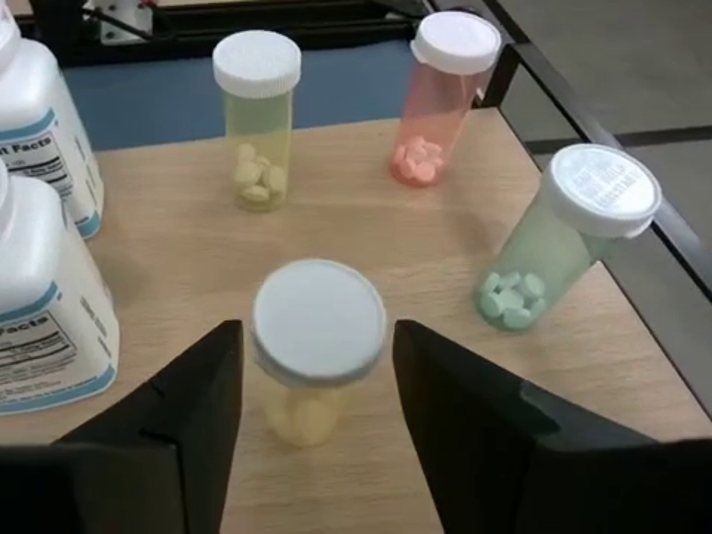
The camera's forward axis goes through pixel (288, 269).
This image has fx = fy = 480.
Operator: To reach the yellow vial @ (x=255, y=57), what x, y, z offset in centimetres should be added to the fingertip position? Axes are the camera's: x right, y down, z forward.
Robot: [-2.0, -8.1, 3.6]
Operator: Compute the offset of the pink bottle from the fingertips (where they meet when closed) in the camera frame, x right, y down, z forward, in centimetres.
Robot: [4.5, -8.9, 4.5]
